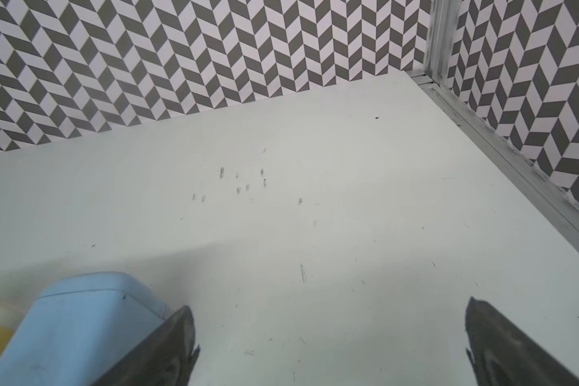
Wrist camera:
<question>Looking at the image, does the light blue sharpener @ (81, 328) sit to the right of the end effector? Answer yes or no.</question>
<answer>no</answer>
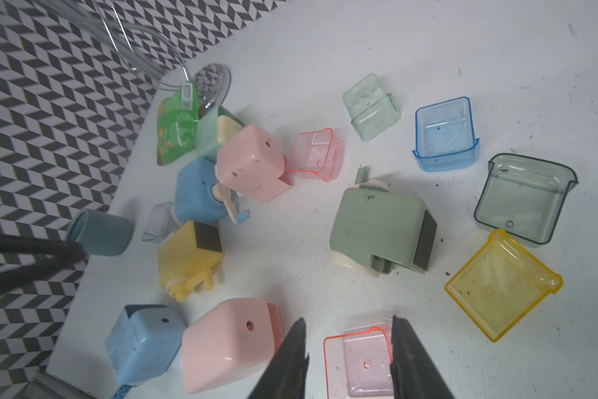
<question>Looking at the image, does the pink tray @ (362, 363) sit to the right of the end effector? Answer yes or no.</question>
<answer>yes</answer>
